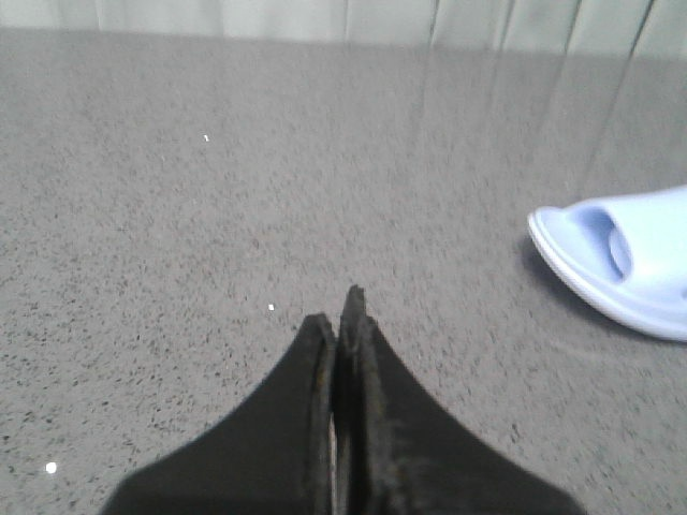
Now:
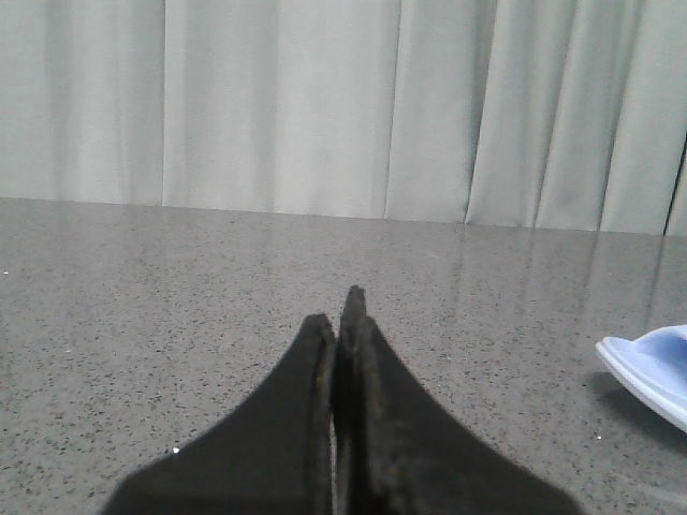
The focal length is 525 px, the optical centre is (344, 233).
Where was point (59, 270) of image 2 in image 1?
[1, 130]
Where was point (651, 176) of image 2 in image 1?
out of view
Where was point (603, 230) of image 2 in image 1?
[571, 51]
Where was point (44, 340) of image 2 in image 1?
[3, 223]
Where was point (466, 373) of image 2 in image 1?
[410, 243]
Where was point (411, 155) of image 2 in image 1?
out of view
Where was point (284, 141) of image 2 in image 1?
out of view
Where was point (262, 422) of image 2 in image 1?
on the gripper
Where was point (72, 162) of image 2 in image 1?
out of view
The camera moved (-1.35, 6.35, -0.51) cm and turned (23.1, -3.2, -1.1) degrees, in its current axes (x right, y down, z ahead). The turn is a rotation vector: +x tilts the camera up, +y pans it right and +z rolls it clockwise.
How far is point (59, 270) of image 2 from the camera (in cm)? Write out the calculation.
Same point in image 1: (1, 130)
Lens distortion: small
With the camera's turn undone = (1, 130) rotated by (-23.1, 3.2, 1.1) degrees = (41, 338)
Disparity in y = 338 - 270 = 68 px
Pixels from centre = 338 - 233 = 105 px
Depth = (focal length * move down - pixels from centre * move ahead) / disparity = (525 * 6.35 - 105 * (-0.51)) / 68 = (3333.75 - (-53.55)) / 68 = 3387.3 / 68 = 49.8 cm
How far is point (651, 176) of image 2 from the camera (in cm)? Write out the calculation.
Same point in image 1: out of view, so can't triangulate
Depth by eye ≈ 75.4 cm
